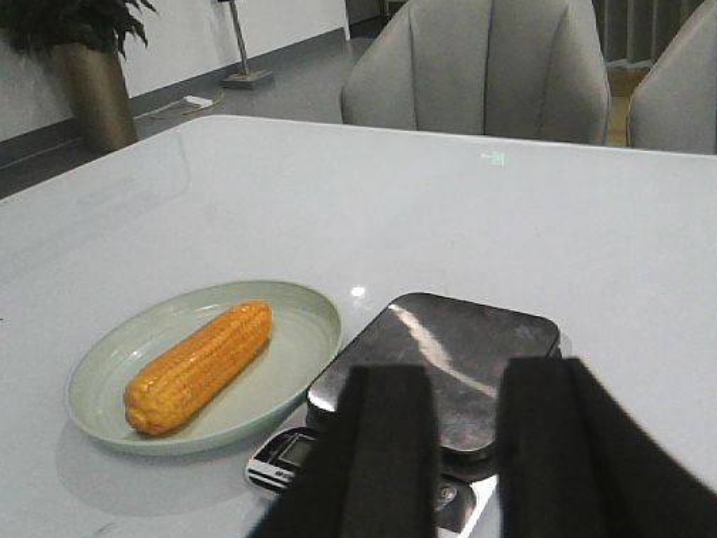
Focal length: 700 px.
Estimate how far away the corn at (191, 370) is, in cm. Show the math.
True size ≈ 13.2 cm
Opposite edges: (131, 424), (267, 303)
Apparent size = √((267 − 131)² + (424 − 303)²) = 182 px
Distance = focal length × true size ÷ apparent size = 700 × 13.2 ÷ 182 = 50.8 cm
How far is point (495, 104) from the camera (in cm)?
127.9
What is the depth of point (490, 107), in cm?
129.1
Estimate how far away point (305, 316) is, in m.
0.59
